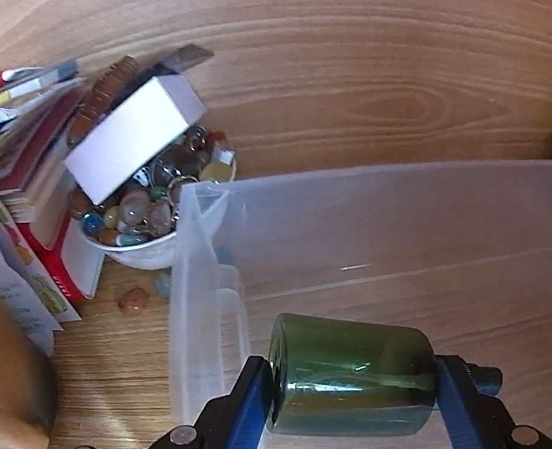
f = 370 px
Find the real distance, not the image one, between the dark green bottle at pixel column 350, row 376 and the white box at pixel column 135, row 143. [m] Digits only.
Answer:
0.154
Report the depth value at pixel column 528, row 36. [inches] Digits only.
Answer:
8.1
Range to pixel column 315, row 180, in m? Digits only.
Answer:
0.172
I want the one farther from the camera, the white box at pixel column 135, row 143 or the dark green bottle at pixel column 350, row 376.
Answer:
white box
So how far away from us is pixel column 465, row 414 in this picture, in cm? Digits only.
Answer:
7.2
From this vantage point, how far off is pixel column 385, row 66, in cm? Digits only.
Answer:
23.3
